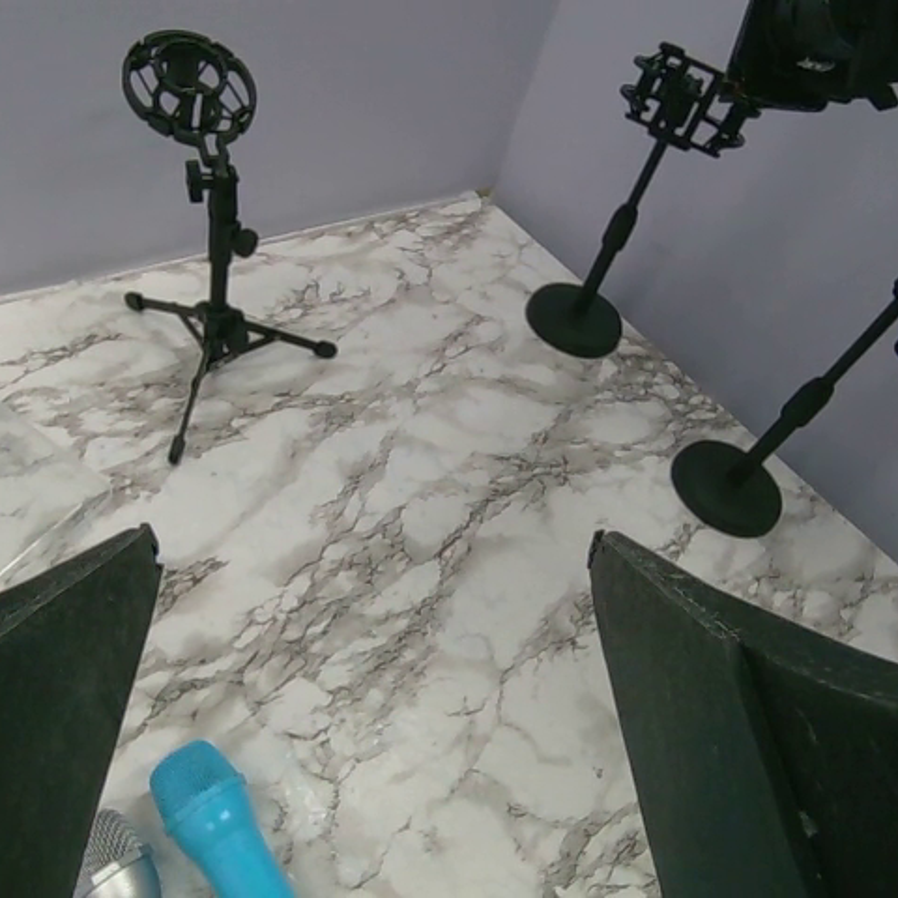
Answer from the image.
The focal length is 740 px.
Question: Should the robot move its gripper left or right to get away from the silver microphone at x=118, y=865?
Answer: right

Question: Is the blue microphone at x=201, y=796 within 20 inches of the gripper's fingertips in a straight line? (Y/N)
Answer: Y

